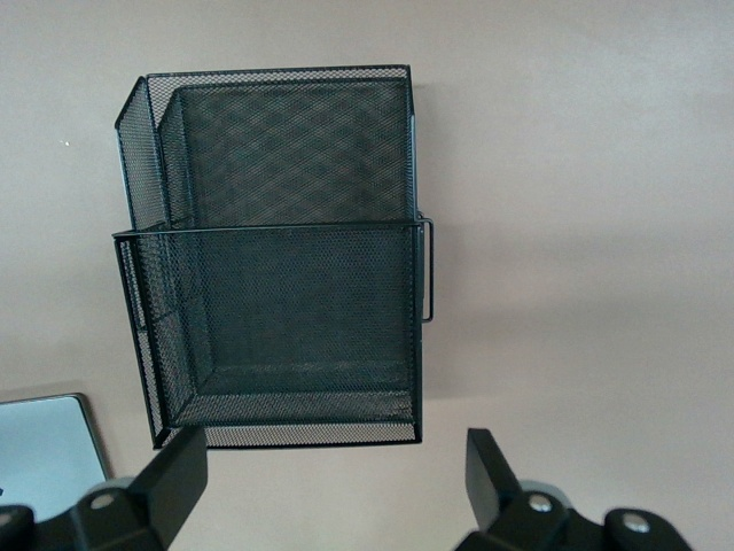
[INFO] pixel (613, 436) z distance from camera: 56 centimetres
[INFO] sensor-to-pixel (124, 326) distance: 54 centimetres
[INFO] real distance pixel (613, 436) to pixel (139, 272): 58 centimetres
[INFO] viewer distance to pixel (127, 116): 37 centimetres
